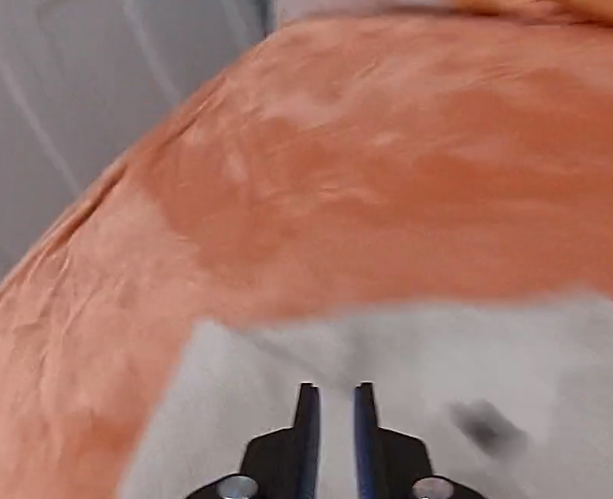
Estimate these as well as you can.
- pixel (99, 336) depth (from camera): 32cm.
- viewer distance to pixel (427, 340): 23cm.
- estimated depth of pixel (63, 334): 33cm.
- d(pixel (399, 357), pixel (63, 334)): 26cm.
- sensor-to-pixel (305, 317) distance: 28cm.
